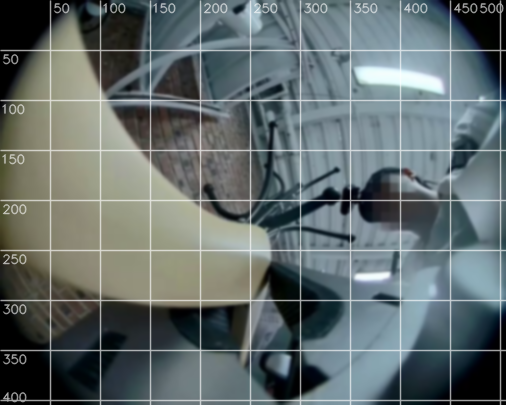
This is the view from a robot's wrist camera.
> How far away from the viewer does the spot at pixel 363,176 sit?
approx. 1.18 m
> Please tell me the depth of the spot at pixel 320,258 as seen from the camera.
approx. 1.71 m
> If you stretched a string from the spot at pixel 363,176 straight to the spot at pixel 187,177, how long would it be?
approx. 1.86 m
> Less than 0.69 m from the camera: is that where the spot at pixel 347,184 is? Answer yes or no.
no
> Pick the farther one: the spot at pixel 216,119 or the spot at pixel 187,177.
the spot at pixel 216,119
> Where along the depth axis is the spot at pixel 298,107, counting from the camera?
approx. 1.22 m
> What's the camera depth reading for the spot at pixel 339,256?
approx. 1.55 m
